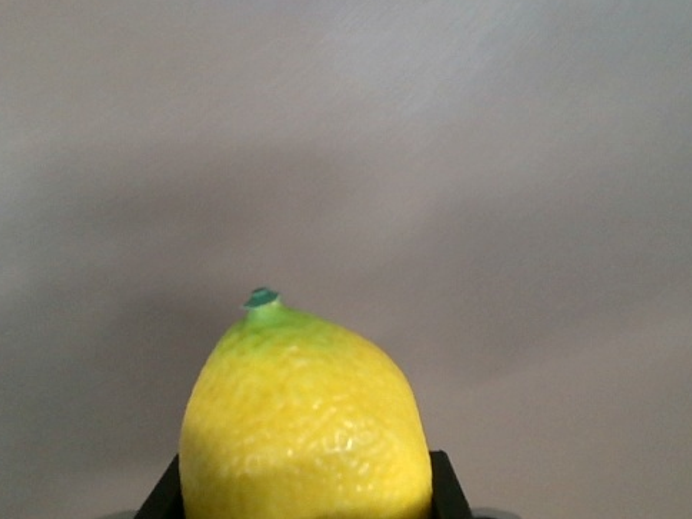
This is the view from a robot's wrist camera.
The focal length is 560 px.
1. Along the viewing direction, how far away is the spot at pixel (525, 273) in centimetres?
about 25.5 centimetres
2. For this image, is the camera closer to the spot at pixel (356, 453) or not, when compared with the spot at pixel (13, 478)?
yes
3. Where in the image do you see a lemon, and how far from the camera (in centimetres)?
(305, 461), 11.8 centimetres
